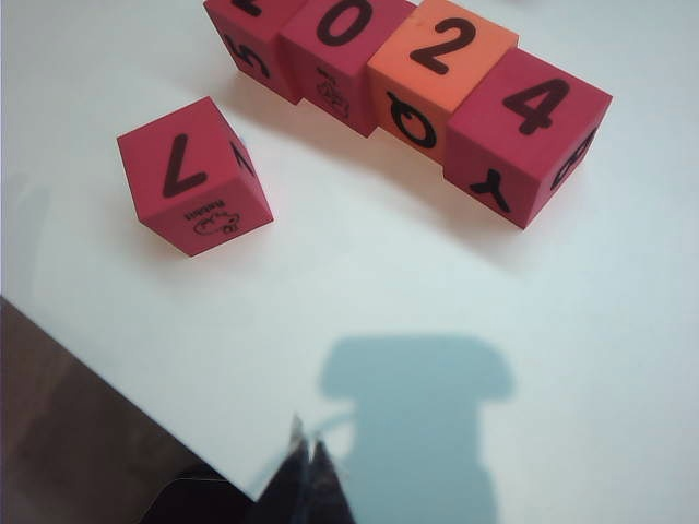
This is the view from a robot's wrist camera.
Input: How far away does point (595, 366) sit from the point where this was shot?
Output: approx. 22.2 centimeters
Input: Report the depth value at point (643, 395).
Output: approx. 21.5 centimeters
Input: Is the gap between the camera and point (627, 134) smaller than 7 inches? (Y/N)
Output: N
